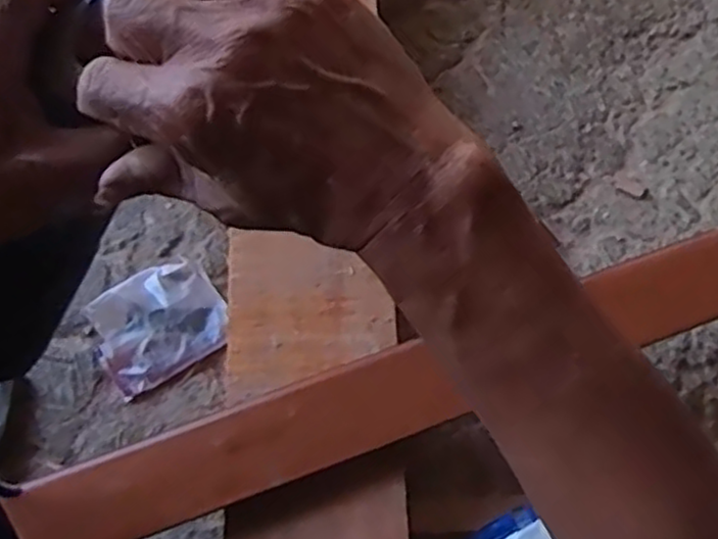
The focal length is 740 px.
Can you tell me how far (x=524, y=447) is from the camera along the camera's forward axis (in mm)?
270

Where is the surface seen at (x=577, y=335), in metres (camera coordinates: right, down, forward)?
(0.077, 0.023, 0.262)

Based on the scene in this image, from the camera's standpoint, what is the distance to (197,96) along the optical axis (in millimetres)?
246

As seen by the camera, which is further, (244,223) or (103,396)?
(103,396)

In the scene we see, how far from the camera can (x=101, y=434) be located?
2.306 ft

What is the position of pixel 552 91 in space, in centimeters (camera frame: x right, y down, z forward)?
(21.7, -20.0, 83.1)

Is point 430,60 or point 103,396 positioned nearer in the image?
point 103,396

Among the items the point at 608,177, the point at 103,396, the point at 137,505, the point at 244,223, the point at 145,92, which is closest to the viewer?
the point at 145,92

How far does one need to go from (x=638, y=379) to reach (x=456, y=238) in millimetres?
82

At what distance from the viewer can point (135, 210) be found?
777 mm

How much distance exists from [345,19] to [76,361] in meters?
0.56

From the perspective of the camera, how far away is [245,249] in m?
0.69

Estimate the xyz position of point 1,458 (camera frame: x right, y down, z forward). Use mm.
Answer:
(-337, 178, 694)

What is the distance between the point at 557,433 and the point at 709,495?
58mm

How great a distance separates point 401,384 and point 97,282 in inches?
13.53

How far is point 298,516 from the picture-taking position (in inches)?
23.77

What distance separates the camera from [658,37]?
0.85 metres

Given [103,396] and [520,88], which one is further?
[520,88]

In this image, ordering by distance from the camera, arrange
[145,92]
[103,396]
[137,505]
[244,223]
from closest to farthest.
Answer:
[145,92]
[244,223]
[137,505]
[103,396]

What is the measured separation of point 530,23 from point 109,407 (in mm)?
623

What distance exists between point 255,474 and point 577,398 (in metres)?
0.39

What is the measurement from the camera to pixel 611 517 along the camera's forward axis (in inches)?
10.36

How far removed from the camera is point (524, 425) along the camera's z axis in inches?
10.61
